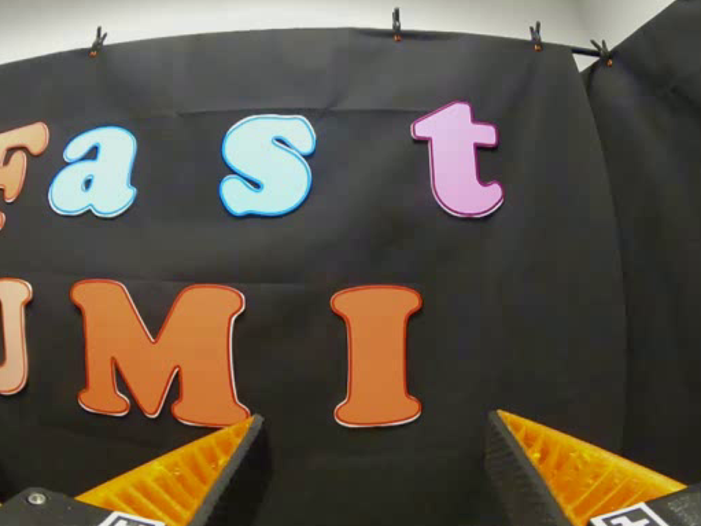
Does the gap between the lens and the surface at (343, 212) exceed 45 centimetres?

yes

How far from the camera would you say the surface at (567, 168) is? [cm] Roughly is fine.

110 centimetres

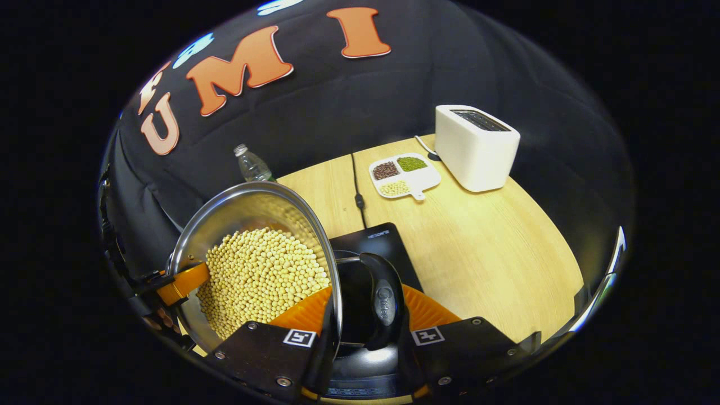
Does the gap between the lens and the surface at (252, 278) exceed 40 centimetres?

no

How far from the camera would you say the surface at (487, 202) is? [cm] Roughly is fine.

27 centimetres

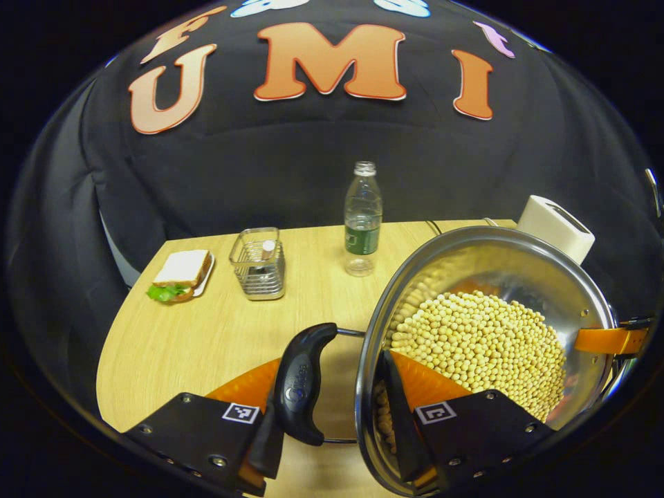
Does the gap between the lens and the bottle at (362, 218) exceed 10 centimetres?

yes

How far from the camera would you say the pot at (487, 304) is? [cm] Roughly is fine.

17 centimetres

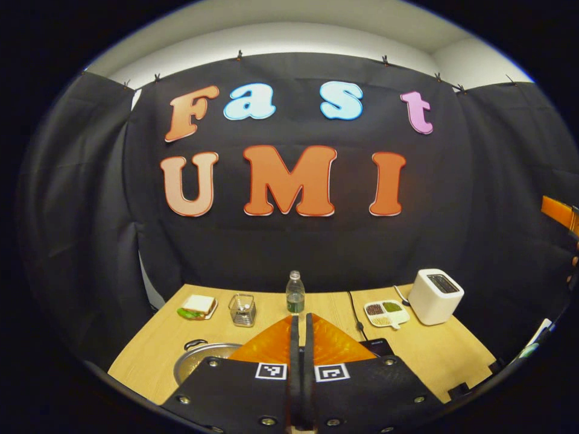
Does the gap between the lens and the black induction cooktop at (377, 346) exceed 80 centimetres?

no

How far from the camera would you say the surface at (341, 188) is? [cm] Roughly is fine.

72 centimetres

